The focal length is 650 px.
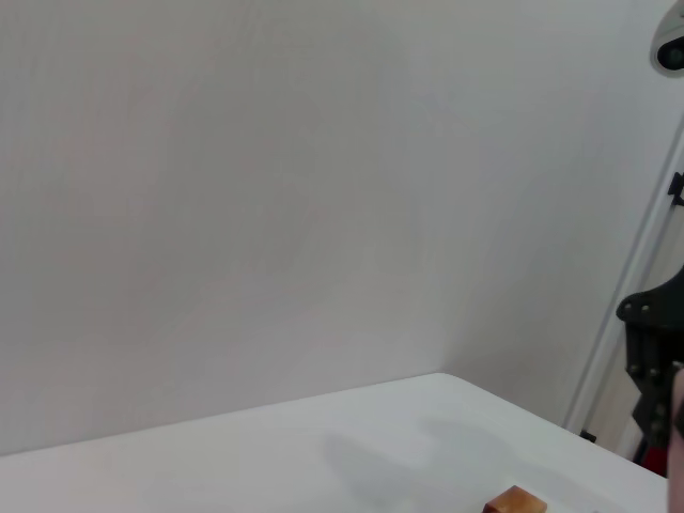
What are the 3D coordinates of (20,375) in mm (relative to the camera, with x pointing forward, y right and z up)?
(385, -184, -68)

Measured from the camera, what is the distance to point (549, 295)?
1.064 m

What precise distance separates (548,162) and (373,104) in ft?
1.340

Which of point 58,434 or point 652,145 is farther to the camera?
point 652,145

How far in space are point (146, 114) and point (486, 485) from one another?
39.8 centimetres

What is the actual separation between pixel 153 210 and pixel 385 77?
0.236m

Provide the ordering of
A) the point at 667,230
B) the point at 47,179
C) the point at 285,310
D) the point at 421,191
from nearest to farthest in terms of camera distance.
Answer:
the point at 47,179 → the point at 285,310 → the point at 421,191 → the point at 667,230

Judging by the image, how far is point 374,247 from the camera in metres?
0.621

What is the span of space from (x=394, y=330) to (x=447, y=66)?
0.279 meters

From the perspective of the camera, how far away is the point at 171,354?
468 millimetres

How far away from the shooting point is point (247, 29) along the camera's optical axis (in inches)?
16.65

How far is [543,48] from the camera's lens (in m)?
0.740

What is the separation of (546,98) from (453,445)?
1.424 feet

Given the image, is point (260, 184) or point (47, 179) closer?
point (47, 179)

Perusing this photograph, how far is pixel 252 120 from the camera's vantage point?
45.1 cm

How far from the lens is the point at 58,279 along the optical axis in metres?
0.382

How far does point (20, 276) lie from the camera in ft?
1.196

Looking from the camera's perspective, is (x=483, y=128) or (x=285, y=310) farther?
(x=483, y=128)

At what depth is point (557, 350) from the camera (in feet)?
3.971

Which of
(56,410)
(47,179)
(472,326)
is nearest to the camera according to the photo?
(47,179)

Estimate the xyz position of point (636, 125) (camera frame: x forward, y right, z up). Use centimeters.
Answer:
(110.4, 50.6, 22.5)

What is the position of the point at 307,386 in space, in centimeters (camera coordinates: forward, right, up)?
(61.5, -2.6, -12.0)

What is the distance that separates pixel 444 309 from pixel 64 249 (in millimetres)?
499
